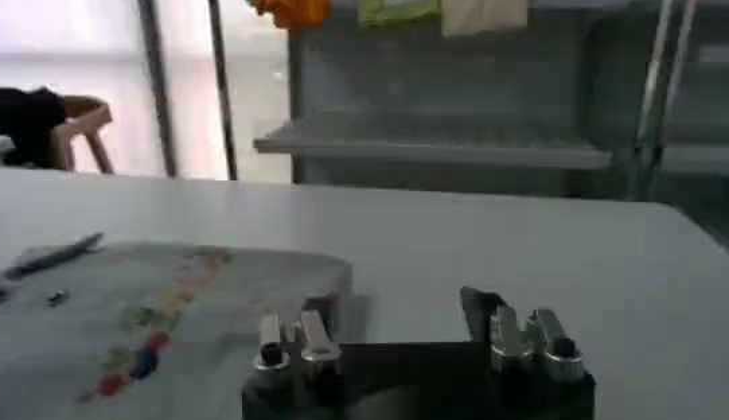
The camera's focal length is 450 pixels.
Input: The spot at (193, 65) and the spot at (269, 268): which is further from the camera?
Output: the spot at (193, 65)
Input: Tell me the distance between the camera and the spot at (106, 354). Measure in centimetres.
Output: around 30.1 centimeters
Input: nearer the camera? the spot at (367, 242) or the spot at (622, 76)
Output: the spot at (367, 242)
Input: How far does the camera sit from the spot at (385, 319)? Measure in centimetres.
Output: around 33.0 centimeters
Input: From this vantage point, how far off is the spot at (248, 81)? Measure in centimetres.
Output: around 180.4 centimeters
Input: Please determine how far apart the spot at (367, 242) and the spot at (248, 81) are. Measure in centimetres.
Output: around 152.5 centimeters
